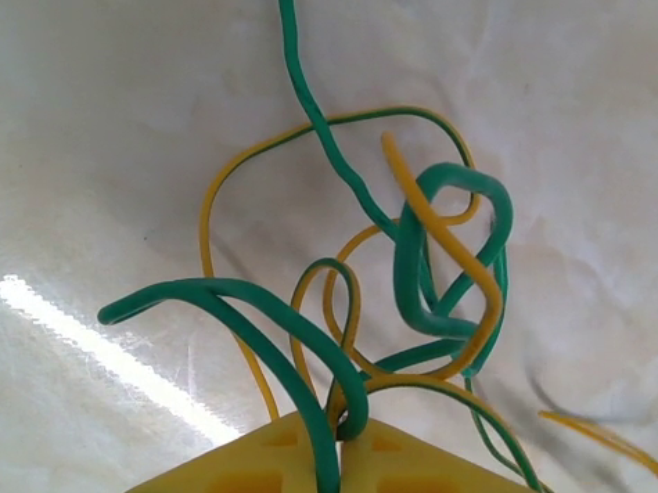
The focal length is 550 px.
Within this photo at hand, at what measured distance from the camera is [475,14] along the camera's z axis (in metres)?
0.115

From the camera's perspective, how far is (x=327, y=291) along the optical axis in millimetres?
128

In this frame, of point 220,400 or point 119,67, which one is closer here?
point 119,67

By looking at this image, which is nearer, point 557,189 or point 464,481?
point 464,481

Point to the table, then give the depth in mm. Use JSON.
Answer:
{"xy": [63, 75], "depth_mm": 102}

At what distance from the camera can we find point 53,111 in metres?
0.104

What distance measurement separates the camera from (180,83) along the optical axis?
107 mm

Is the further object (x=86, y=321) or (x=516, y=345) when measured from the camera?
(x=516, y=345)

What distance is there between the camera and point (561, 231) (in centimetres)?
13.7

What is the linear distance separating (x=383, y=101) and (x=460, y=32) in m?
0.022

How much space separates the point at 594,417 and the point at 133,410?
12.9cm

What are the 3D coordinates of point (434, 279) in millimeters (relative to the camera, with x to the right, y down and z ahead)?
(26, 8, 134)

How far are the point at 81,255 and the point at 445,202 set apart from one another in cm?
8.1

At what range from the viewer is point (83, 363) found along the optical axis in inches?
4.74

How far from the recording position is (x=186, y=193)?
0.114m

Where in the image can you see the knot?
[442, 256]

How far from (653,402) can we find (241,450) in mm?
141

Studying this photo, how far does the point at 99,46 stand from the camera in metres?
0.102

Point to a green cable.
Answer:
(298, 90)

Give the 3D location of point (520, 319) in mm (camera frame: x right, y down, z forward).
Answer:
(50, 19, 143)
